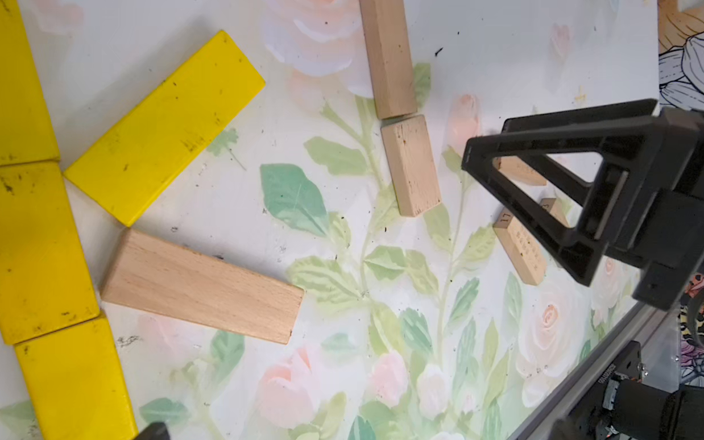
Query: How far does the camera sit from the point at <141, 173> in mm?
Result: roughly 163mm
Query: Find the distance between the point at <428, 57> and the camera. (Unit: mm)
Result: roughly 278mm
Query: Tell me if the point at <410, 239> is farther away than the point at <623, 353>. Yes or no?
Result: no
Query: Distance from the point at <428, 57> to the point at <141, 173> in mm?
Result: roughly 205mm
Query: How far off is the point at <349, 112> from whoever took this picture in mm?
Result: roughly 240mm
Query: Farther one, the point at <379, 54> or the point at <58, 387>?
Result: the point at <379, 54>
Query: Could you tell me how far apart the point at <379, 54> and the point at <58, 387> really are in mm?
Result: roughly 221mm
